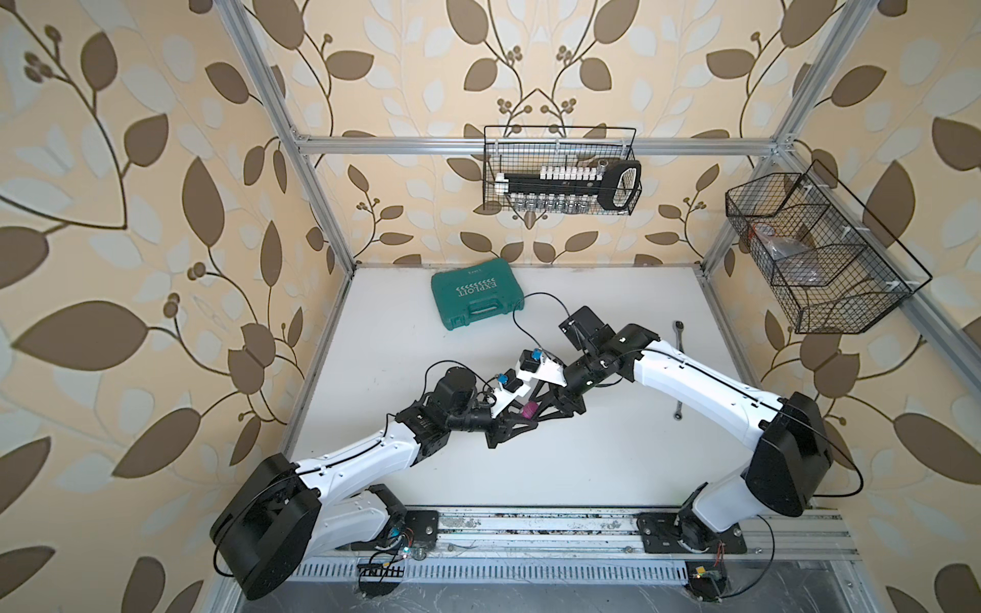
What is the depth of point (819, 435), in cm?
44.9
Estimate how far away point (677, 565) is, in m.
0.713
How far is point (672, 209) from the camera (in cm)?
109.2
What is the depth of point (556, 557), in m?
0.722
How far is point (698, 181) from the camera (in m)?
1.033
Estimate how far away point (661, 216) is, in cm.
112.2
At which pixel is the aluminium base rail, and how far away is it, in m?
(818, 547), 0.736 m
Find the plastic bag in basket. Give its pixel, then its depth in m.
(796, 262), 0.711 m
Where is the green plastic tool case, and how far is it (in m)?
(472, 293), 1.096 m
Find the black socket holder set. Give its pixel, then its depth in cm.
(554, 190), 85.1 cm
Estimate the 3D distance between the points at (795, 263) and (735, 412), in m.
0.423
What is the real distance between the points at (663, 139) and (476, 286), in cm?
62.2
